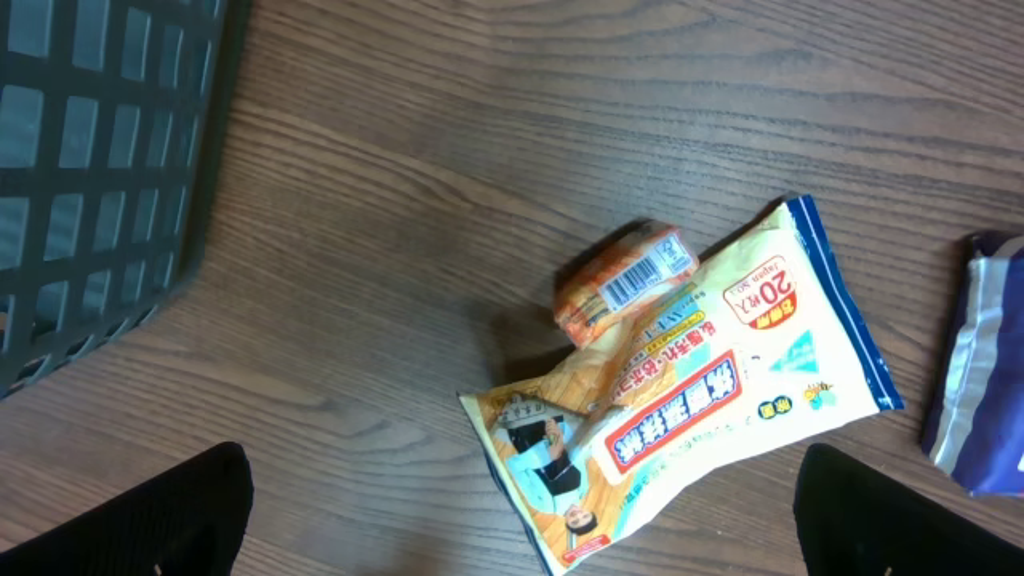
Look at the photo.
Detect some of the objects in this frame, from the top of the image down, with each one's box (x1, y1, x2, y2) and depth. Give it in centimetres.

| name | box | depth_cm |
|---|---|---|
| dark gray plastic basket | [0, 0, 250, 397] | 20.0 |
| white wet wipes packet | [461, 197, 902, 574] | 28.1 |
| orange snack package | [555, 221, 699, 349] | 24.8 |
| dark blue packet | [922, 232, 1024, 496] | 28.2 |

